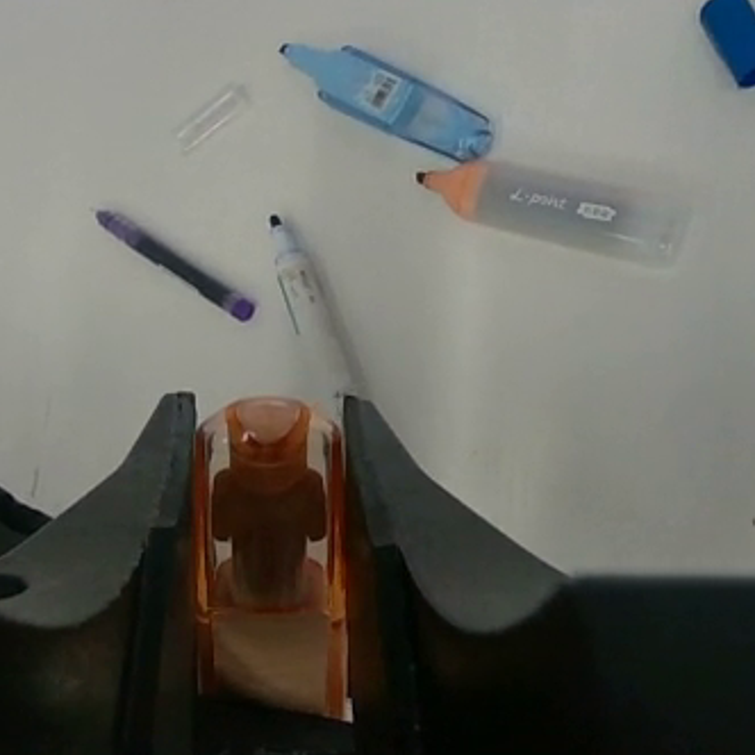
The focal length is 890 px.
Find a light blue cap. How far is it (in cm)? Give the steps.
Pixel: (387, 98)
Edges: (373, 126), (400, 68)
Size in pixels = sqrt((400 - 373)^2 + (126 - 68)^2) = 64 px
True size: about 2.6 cm
Depth = focal length * true size / size in pixels = 890 * 2.6 / 64 = 36.2 cm
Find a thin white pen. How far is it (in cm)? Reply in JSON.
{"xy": [312, 299], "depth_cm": 36.9}
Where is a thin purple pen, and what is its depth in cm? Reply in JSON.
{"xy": [176, 260], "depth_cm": 41.9}
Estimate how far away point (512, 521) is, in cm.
31.3
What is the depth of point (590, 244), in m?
0.31
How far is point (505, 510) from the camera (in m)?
0.32
